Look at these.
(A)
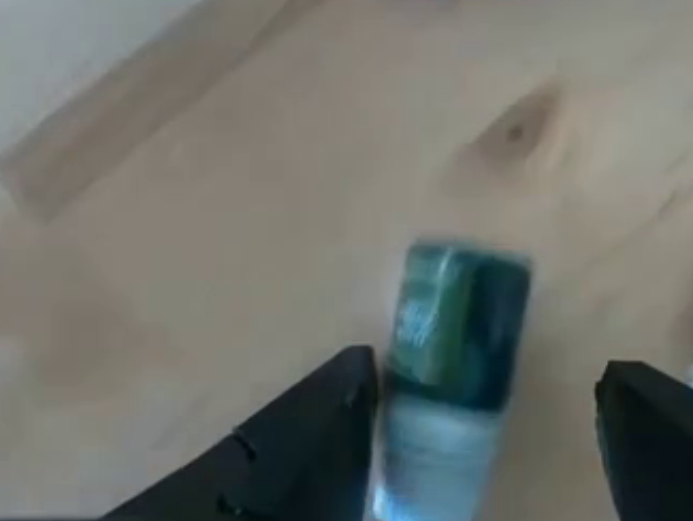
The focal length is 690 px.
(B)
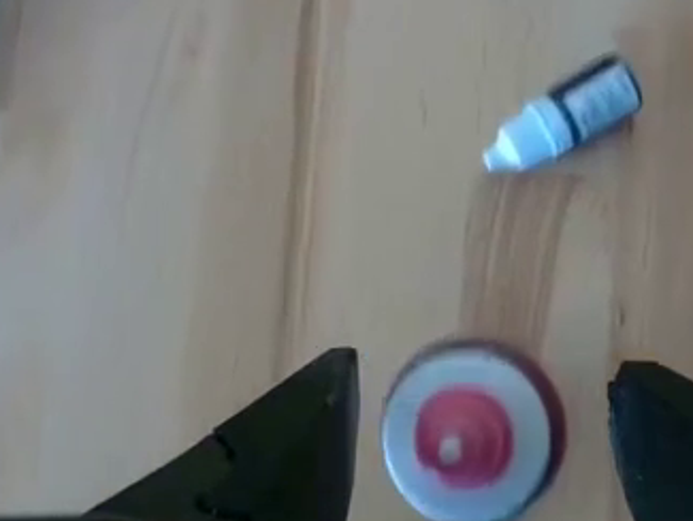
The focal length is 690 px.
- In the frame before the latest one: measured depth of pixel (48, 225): 109 mm
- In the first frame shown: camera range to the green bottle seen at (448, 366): 97 mm
